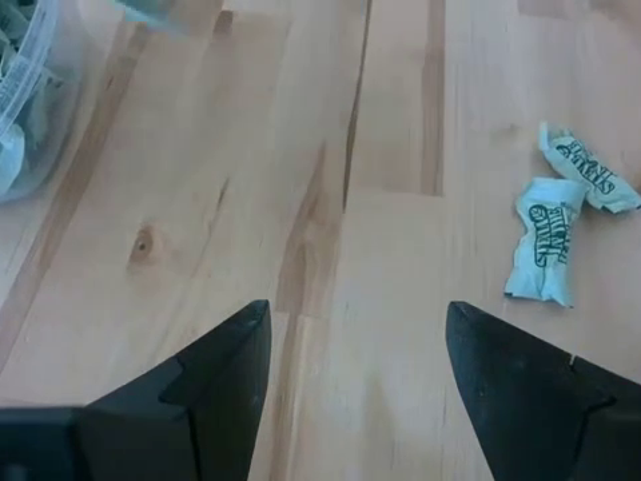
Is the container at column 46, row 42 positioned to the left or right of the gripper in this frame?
Left.
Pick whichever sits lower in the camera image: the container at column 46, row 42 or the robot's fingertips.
The robot's fingertips.
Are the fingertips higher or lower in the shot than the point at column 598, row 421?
Higher.
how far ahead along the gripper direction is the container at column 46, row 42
104 mm.
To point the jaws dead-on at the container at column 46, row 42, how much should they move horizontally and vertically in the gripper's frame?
128 mm left, 74 mm up.
